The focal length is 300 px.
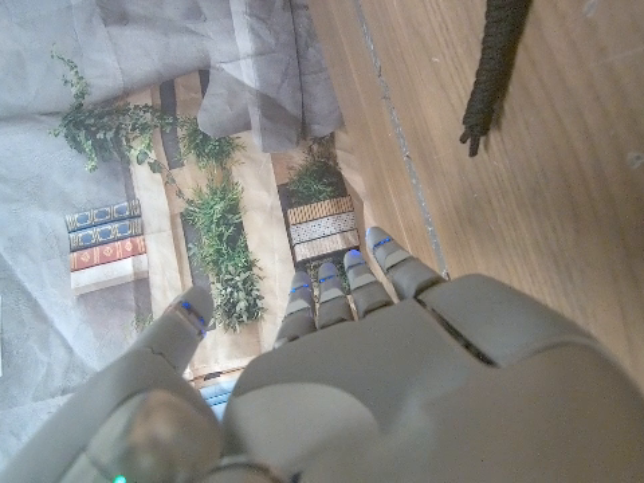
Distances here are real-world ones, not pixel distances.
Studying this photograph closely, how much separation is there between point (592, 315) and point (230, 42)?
686 millimetres

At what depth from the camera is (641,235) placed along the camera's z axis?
0.320 ft

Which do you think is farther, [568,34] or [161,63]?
[161,63]

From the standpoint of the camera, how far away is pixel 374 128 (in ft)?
1.23

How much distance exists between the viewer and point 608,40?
0.301 feet

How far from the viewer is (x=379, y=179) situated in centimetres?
43.1

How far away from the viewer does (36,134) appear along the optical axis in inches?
22.51

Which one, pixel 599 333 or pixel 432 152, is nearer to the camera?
pixel 599 333

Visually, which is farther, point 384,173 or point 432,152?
point 384,173

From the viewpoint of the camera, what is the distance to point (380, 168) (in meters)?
0.41

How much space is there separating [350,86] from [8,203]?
0.66 m

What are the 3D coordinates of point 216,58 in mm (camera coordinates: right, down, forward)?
(-211, -337, 611)

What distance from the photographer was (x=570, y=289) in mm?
134

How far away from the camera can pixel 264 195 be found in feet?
1.78

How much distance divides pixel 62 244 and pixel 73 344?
0.550 feet

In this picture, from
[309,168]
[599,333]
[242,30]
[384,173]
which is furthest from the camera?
[242,30]

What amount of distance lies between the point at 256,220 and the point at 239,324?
171 mm

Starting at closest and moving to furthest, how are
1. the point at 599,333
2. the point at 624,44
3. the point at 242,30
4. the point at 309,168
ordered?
the point at 624,44 → the point at 599,333 → the point at 309,168 → the point at 242,30

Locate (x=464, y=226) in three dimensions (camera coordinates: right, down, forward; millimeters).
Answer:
(103, -10, 217)

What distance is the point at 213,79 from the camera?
0.61 meters

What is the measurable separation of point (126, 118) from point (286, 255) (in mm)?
382

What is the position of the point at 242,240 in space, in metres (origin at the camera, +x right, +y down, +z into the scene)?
(-0.144, -0.001, 0.543)

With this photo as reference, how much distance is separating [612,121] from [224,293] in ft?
1.75
